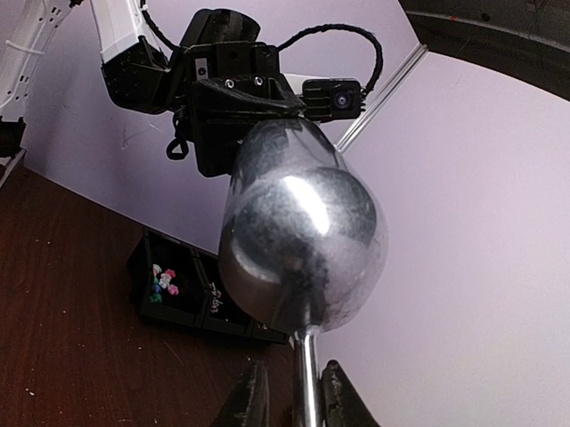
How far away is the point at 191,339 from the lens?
0.49m

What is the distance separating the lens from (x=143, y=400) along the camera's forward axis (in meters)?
0.31

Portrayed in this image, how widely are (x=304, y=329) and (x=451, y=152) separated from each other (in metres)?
0.74

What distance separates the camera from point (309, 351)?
8.3 centimetres

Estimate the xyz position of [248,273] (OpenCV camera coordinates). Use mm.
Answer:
(-12, 18, 86)

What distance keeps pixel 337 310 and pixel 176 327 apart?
0.49 meters

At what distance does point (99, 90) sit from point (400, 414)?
36.14 inches

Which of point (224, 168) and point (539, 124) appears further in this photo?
point (539, 124)

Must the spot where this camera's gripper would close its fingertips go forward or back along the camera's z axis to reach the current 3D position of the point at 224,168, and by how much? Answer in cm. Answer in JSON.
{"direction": "forward", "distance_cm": 11.9}

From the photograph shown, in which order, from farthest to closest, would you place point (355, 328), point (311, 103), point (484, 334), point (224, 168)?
point (355, 328) > point (484, 334) > point (311, 103) > point (224, 168)

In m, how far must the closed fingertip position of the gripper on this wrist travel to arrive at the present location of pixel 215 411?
0.40

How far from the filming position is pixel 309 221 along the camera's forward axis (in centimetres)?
8.1

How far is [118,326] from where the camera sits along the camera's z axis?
0.39 m

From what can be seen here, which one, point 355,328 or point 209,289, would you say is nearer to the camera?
point 209,289

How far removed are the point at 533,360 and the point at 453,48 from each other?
3.28m

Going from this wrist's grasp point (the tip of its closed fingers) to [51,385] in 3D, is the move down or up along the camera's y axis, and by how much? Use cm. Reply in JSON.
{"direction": "down", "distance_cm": 14.5}

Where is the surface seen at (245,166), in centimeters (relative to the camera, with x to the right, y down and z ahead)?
(-1.6, -1.6, 10.9)

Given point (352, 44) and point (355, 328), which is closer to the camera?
point (355, 328)

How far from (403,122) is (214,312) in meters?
0.71

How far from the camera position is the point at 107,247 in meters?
0.51

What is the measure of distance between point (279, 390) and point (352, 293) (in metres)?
0.55

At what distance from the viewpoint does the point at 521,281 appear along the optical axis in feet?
1.52

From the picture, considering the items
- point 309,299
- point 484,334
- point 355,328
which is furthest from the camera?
point 355,328

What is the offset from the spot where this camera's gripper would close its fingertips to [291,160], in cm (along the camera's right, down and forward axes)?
(-0.1, -7.1, 0.4)

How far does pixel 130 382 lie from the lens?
32.2 centimetres

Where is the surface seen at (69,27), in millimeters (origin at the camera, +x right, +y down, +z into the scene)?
(-431, -362, 406)

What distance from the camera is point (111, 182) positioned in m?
0.62
